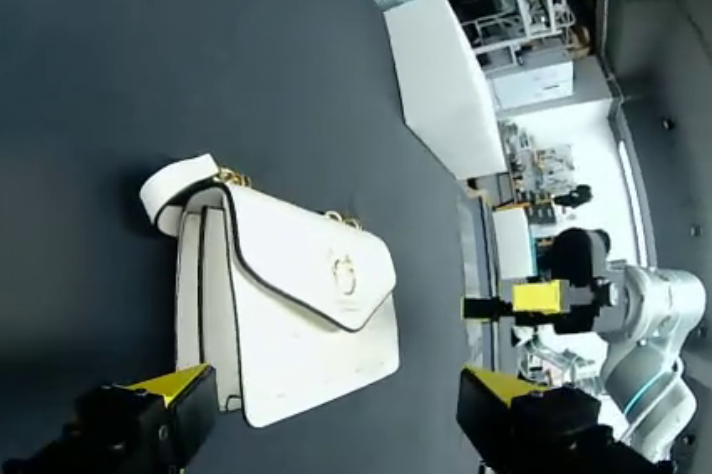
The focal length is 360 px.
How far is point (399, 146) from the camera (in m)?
0.567
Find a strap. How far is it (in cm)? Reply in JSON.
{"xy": [173, 186], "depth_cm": 17.1}
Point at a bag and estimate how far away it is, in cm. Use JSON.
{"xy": [295, 305], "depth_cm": 20.7}
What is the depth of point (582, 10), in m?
3.490
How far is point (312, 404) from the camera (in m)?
0.204
